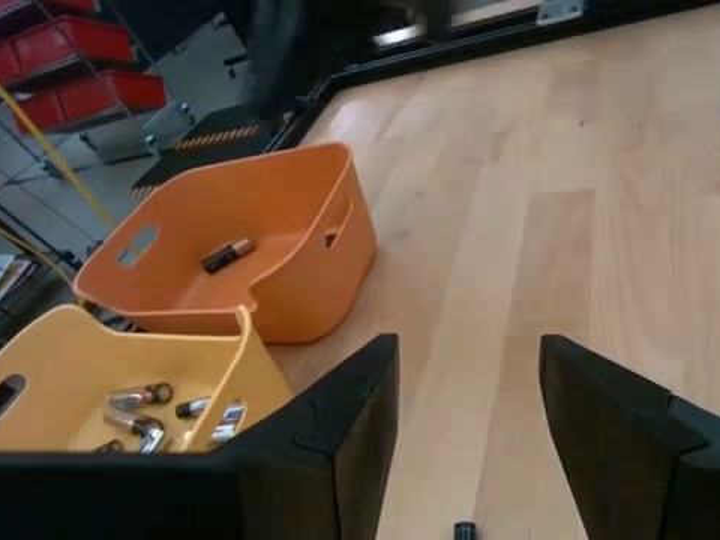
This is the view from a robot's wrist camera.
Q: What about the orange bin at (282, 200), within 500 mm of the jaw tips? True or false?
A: true
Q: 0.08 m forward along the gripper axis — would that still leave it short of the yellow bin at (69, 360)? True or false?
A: true
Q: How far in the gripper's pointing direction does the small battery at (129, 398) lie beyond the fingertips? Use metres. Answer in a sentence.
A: The gripper's remaining advance to be level with the small battery at (129, 398) is 0.191 m.
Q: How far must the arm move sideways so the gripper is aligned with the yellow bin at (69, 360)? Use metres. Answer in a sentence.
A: The lateral offset of the yellow bin at (69, 360) from the gripper fingertips is 0.265 m to the left.
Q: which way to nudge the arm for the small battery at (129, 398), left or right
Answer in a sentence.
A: In this image, the small battery at (129, 398) sits on the gripper's left.
